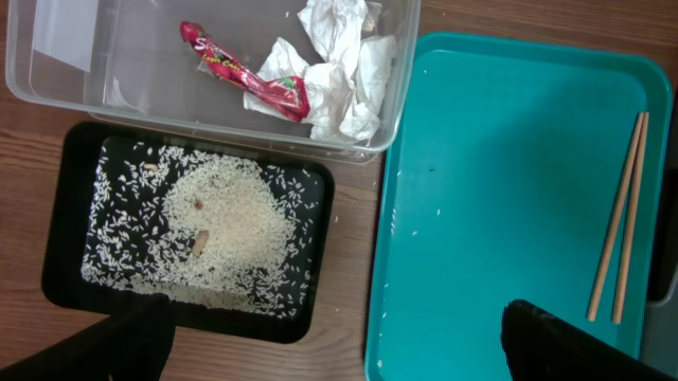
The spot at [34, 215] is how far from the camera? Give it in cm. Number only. 37.3
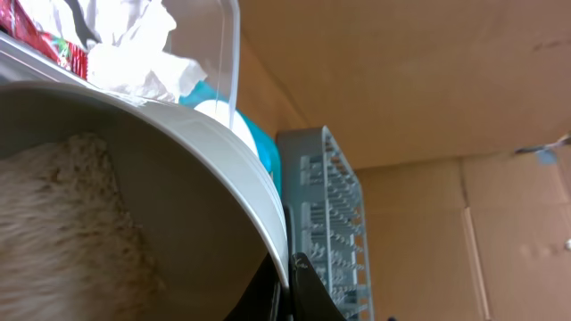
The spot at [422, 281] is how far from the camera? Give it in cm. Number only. 104.6
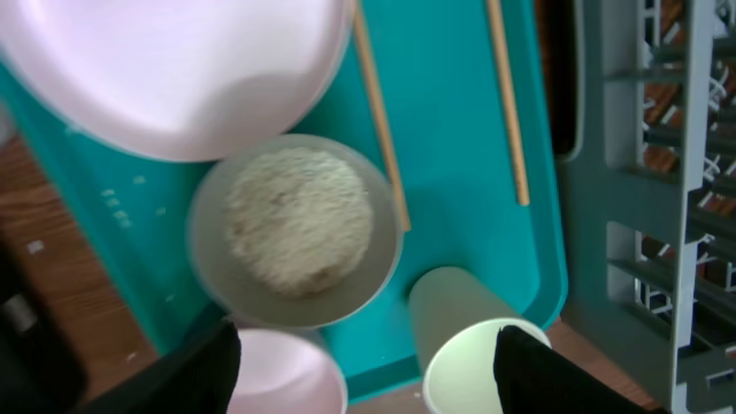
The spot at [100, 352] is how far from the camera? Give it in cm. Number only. 27.5
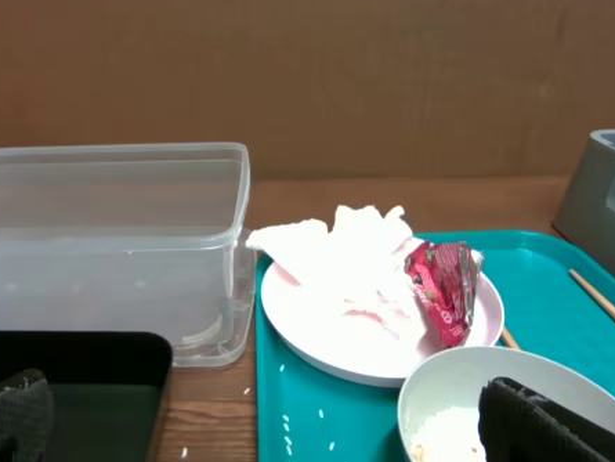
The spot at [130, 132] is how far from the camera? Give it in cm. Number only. 57.0
